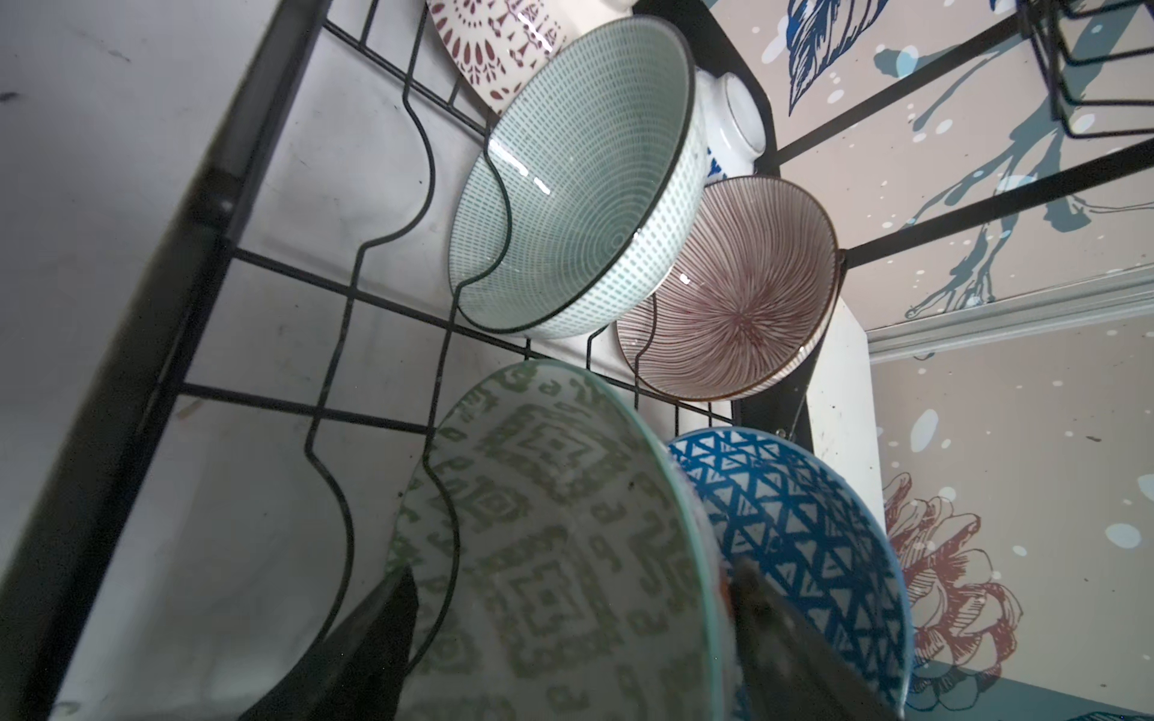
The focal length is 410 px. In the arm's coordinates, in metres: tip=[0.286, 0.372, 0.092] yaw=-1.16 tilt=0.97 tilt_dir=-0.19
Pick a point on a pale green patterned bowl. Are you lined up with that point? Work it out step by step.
Pale green patterned bowl: at (598, 136)
Where the gripper would land if it went straight down: (452, 550)
Error right in the picture ≈ 0.028 m
Error up in the picture ≈ 0.148 m
Picture right, in the arm's axes = (cos(yaw), sin(yaw)) = (cos(-1.16), sin(-1.16)) = (0.399, -0.917)
Picture up, in the arm's axes = (-sin(yaw), cos(yaw)) = (0.917, 0.399)
Move = error right × picture right + error up × picture up = 0.028 × (0.399, -0.917) + 0.148 × (0.917, 0.399) = (0.147, 0.033) m
Goal = tip + move = (0.286, 0.372) + (0.147, 0.033) = (0.433, 0.405) m
Distance to move = √(0.147² + 0.033²) = 0.151 m
Lined up (within 0.02 m)? 0.151 ≥ 0.02, so no
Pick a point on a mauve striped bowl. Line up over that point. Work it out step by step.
Mauve striped bowl: at (747, 294)
Where the gripper would land if it went straight down: (452, 550)
Error right in the picture ≈ 0.155 m
Error up in the picture ≈ 0.121 m
Picture right, in the arm's axes = (cos(yaw), sin(yaw)) = (cos(-1.16), sin(-1.16)) = (0.399, -0.917)
Picture up, in the arm's axes = (-sin(yaw), cos(yaw)) = (0.917, 0.399)
Move = error right × picture right + error up × picture up = 0.155 × (0.399, -0.917) + 0.121 × (0.917, 0.399) = (0.173, -0.094) m
Goal = tip + move = (0.286, 0.372) + (0.173, -0.094) = (0.459, 0.278) m
Distance to move = √(0.173² + (-0.094)²) = 0.197 m
Already lined up (within 0.02 m)? 0.197 ≥ 0.02, so no
